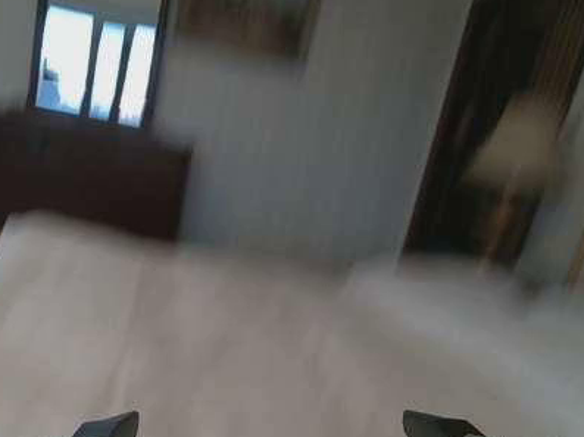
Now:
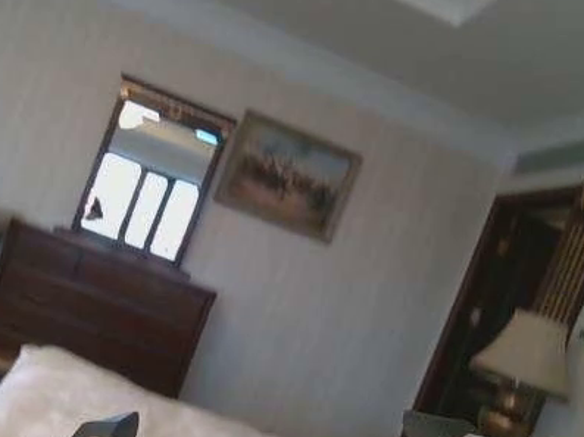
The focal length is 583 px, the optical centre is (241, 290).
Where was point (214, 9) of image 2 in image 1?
out of view
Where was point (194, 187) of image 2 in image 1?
[152, 31]
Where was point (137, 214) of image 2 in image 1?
[100, 68]
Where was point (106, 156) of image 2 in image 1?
[49, 11]
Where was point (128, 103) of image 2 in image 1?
out of view
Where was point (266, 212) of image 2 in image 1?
[232, 48]
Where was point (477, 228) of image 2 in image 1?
[458, 30]
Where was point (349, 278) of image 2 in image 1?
[329, 107]
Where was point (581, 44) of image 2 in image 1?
out of view
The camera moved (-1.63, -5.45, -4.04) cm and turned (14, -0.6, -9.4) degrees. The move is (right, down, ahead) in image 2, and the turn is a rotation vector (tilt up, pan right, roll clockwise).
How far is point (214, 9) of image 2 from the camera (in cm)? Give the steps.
In image 1: out of view, so can't triangulate
Estimated depth ≈ 350.5 cm
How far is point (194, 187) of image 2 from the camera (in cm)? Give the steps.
In image 1: (152, 31)
Lens distortion: small
Corrected for the turn = (152, 31) rotated by (-14, 0.6, 9.4) degrees = (194, 178)
Shift in y = 178 − 187 = -9 px, too small to triangulate
Estimated depth ≈ 360.5 cm
